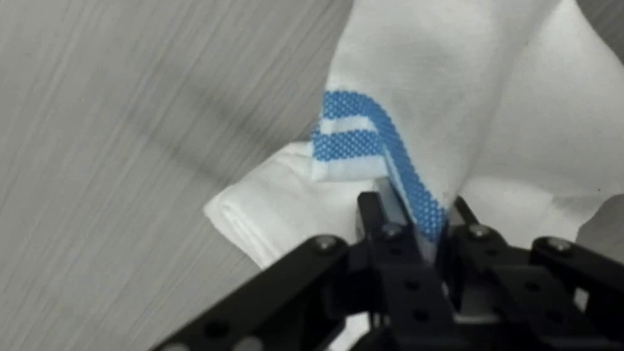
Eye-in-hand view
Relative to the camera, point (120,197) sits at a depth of 229mm.
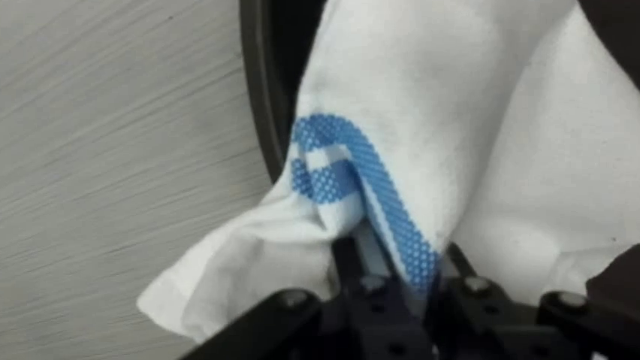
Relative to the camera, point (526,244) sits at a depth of 159mm.
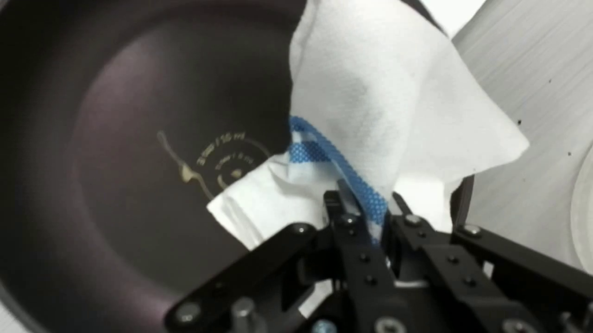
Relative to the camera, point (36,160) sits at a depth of 234mm.
